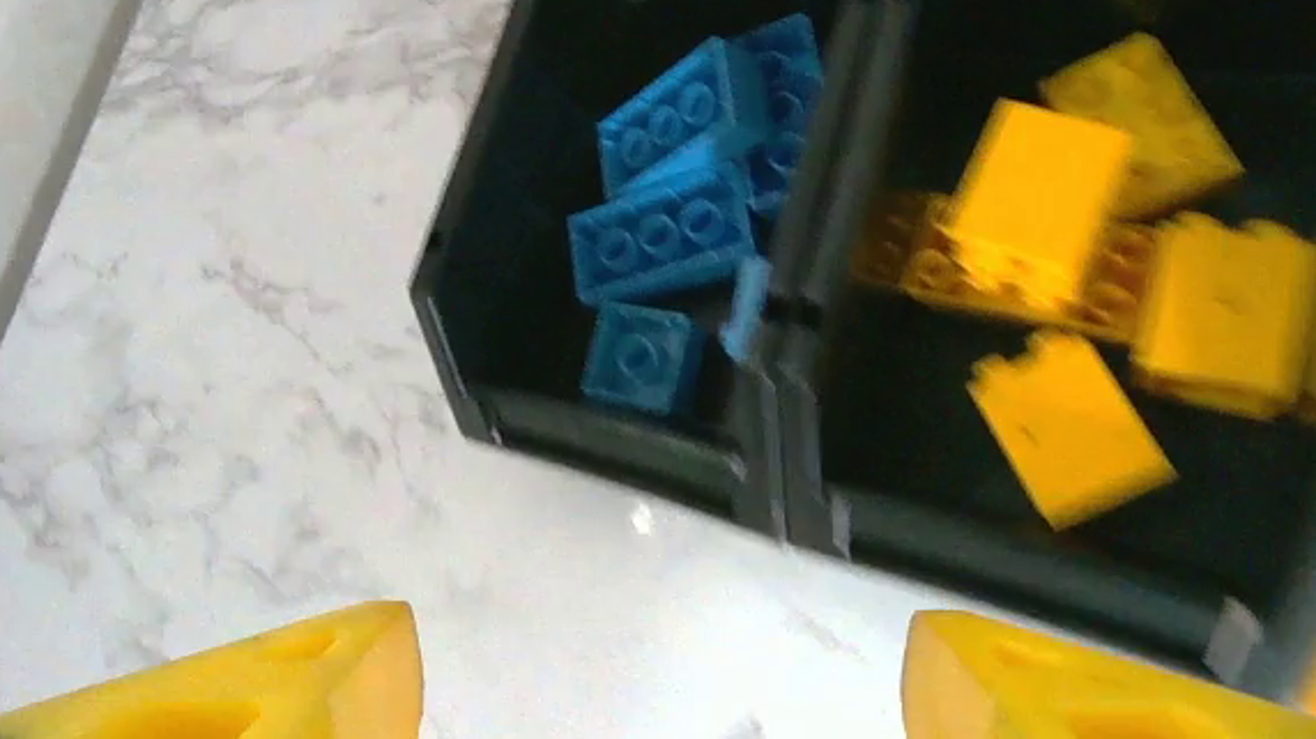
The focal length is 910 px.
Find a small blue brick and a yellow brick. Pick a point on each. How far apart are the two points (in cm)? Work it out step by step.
Small blue brick: at (645, 355), depth ≈ 29.9 cm
Yellow brick: at (1130, 88), depth ≈ 25.4 cm
Offset in the image plane ≈ 15.8 cm
Depth offset = 29.9 - 25.4 = 4.5 cm
Total distance = √(offset in the image plane² + depth offset²) = √(15.8² + 4.5²) = 16.4 cm
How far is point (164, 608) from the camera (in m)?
0.391
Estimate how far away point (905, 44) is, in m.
0.229
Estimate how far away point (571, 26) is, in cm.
30.5
